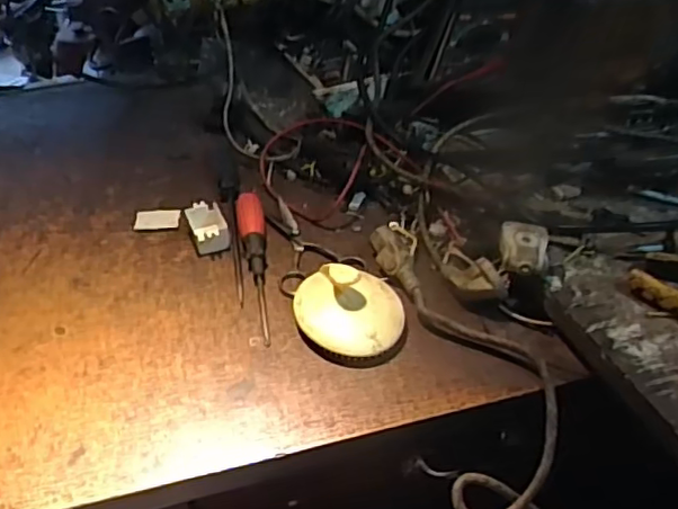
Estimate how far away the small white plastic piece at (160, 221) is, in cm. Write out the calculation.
Edge pixels: (134, 220), (179, 219)
Physical span across the view: about 4.1 cm
Span in the image = sqrt((179 - 134)^2 + (220 - 219)^2) = 45 px
Focal length: about 680 px
Distance = focal length * physical span / span in the image = 680 * 4.1 / 45 = 62.0 cm
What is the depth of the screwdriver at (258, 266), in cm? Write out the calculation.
Edge pixels: (246, 192), (269, 344)
Physical span across the view: about 12.6 cm
Span in the image = sqrt((269 - 246)^2 + (344 - 192)^2) = 154 px
Distance = focal length * physical span / span in the image = 680 * 12.6 / 154 = 55.6 cm
